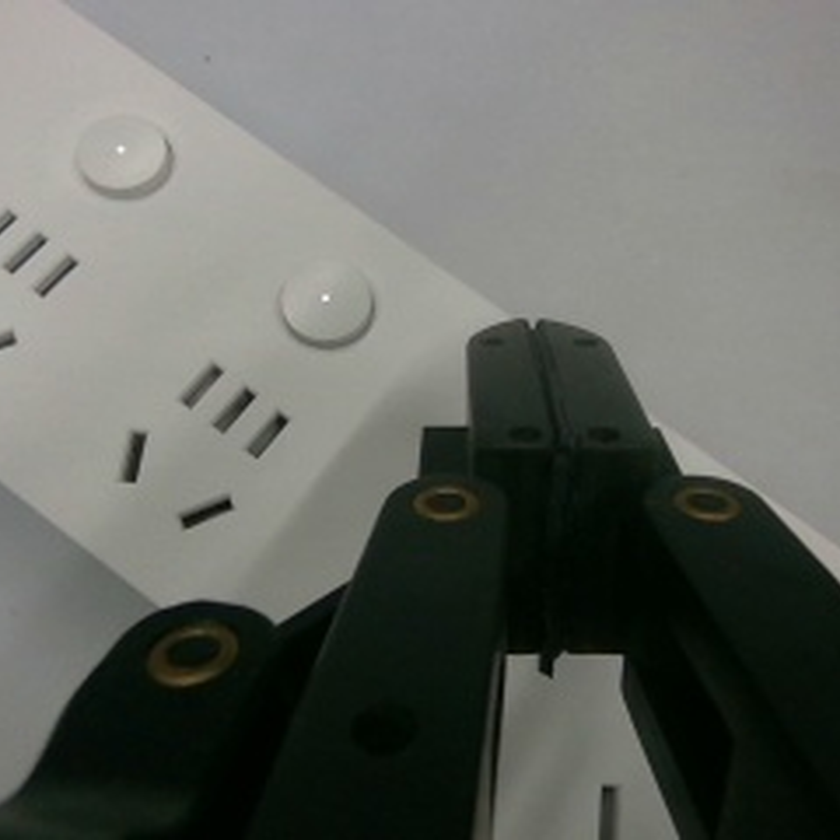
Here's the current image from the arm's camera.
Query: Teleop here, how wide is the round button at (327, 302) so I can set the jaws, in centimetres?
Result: 1.4
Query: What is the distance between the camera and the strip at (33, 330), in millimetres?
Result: 116
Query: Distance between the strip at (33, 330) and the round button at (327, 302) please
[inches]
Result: 1.8
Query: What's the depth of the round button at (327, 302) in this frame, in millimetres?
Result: 121
